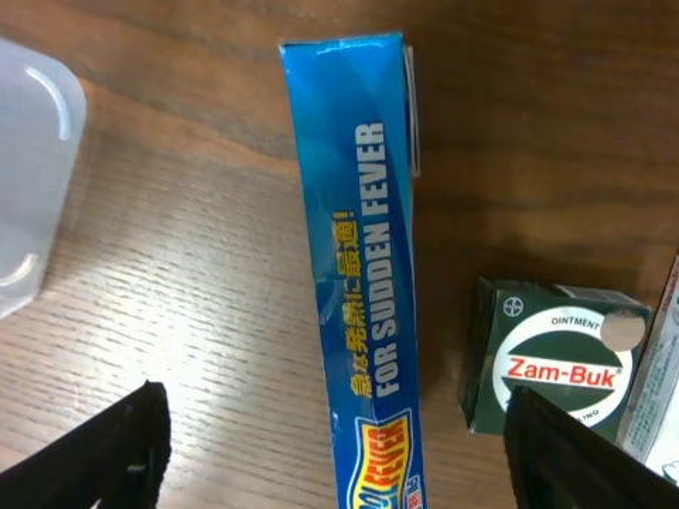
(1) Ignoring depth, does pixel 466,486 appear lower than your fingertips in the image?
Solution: yes
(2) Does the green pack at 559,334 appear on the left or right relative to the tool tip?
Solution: right
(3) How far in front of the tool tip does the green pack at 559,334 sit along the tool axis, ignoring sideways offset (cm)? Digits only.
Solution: 8
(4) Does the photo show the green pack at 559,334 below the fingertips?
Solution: no
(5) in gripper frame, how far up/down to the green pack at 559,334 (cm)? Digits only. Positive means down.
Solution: 3
